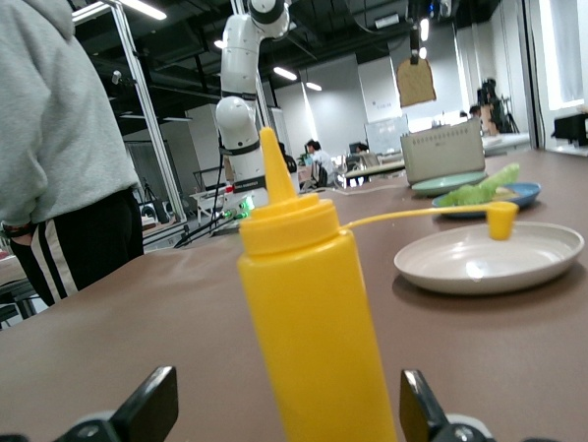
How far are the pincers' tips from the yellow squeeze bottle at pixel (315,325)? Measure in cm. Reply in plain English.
Straight-line range from the fingertips to the yellow squeeze bottle at pixel (315,325): 4.1 cm.
